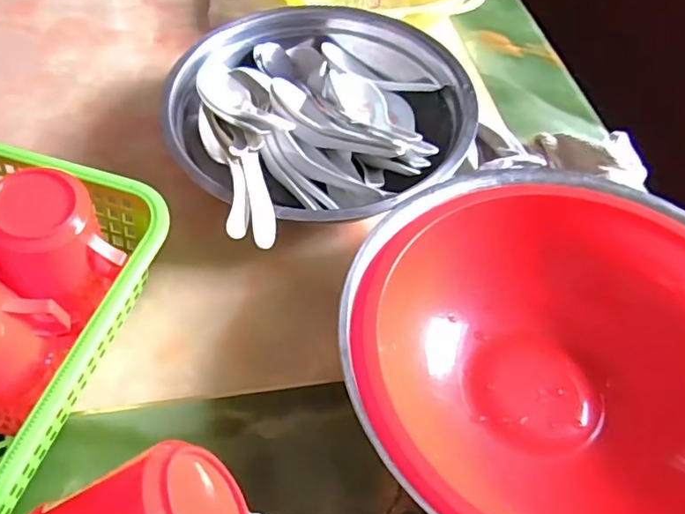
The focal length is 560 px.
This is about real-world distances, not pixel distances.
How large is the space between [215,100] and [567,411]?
37.3cm

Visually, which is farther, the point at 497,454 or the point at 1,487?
the point at 497,454

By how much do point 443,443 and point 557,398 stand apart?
9.0 centimetres

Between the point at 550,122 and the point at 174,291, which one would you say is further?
the point at 550,122

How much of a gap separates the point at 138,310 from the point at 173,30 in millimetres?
375

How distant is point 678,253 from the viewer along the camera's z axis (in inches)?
15.88

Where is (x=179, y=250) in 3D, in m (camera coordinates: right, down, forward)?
(-0.140, -0.005, 0.463)

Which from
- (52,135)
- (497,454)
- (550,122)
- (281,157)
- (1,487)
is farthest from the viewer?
(550,122)

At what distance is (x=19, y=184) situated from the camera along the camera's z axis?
1.046ft

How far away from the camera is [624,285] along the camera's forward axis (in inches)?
16.08

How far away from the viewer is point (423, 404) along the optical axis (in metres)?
0.38

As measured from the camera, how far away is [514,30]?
0.66 metres

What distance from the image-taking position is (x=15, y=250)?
0.32 metres

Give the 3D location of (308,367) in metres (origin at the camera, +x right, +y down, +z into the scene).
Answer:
(-0.027, 0.081, 0.406)

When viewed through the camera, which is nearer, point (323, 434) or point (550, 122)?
point (323, 434)

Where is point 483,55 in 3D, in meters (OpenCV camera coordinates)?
(0.147, -0.215, 0.638)

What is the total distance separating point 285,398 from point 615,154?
1.120ft

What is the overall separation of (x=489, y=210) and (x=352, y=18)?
26.1 cm

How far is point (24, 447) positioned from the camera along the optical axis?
28.3 centimetres

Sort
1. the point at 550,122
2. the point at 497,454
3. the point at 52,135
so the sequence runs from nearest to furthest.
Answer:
the point at 497,454
the point at 52,135
the point at 550,122

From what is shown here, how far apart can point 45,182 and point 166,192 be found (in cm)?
16.3

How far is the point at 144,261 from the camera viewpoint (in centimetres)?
36.2

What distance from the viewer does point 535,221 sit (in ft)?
1.37
